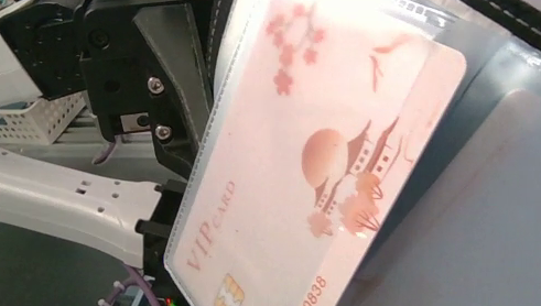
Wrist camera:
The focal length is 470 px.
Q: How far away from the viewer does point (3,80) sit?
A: Its depth is about 30.4cm.
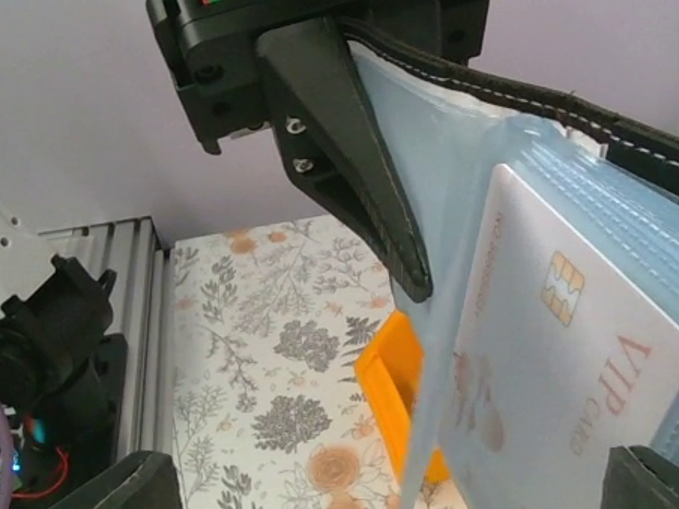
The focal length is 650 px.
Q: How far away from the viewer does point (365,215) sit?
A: Its depth is about 19.6cm.
